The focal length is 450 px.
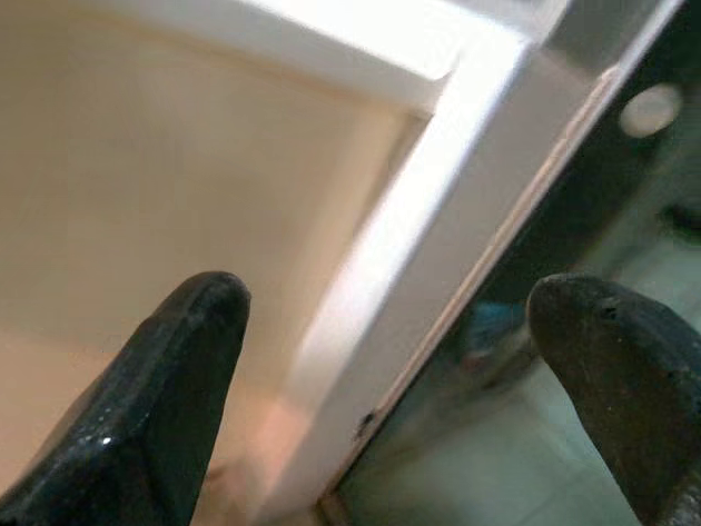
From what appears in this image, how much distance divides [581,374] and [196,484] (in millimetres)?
73

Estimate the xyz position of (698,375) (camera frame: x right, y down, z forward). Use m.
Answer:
(0.048, 0.016, 0.062)

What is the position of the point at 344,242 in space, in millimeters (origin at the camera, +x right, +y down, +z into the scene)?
(-7, -23, 510)

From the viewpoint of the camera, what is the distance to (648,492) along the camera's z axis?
7.0cm

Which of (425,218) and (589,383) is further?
(425,218)

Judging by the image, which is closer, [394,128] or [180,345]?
[180,345]

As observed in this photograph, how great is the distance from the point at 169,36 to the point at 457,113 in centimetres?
26.5

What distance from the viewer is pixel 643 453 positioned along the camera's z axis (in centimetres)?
7.1

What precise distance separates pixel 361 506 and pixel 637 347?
92.0cm

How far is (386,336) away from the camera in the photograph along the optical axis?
0.57 meters

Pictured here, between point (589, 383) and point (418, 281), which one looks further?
point (418, 281)

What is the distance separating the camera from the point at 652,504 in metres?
0.07

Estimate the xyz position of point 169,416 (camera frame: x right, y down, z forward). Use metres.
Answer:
(-0.026, 0.022, 0.065)

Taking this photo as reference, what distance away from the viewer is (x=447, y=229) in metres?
0.50

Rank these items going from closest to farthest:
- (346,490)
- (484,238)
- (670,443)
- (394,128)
(670,443) < (394,128) < (484,238) < (346,490)

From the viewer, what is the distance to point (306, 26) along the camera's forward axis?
12.92 inches

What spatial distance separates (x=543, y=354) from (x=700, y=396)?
0.128 feet

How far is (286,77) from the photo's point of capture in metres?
0.35

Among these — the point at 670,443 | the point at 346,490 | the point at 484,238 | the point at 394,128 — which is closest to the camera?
the point at 670,443

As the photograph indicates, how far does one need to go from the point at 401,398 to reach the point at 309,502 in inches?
11.21

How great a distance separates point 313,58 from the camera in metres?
0.35

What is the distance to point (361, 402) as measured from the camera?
67.3cm

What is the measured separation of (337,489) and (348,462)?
0.10 metres
